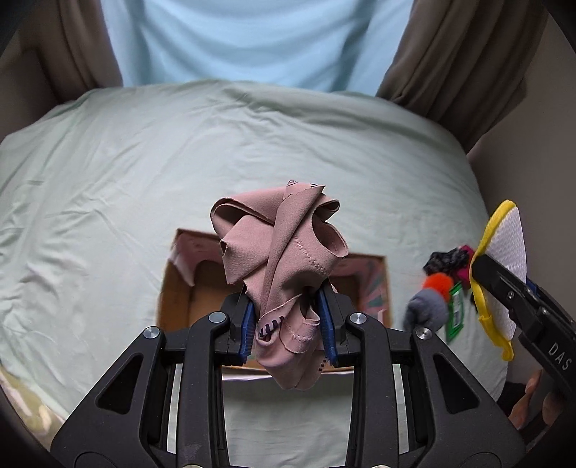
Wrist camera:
Say which is more distant from the camera: point (179,314) or the crumpled dusty-pink garment at (281,245).

point (179,314)

Guess how far the pale green sheet at (143,162) is from the lens. Give it in cm. Digits only.

43.8

For this image, determine the depth of point (215,258). Give it in cm. Digits only.

34.7

What's the depth of point (415,113) in this frame? Give it in cm. Digits only.

68.4

Let me know the depth of the open cardboard box at (176,295). Give it in cm. Digits only.

27.7

Now determine: point (446,302) or point (208,111), which is farther from the camera?

point (208,111)

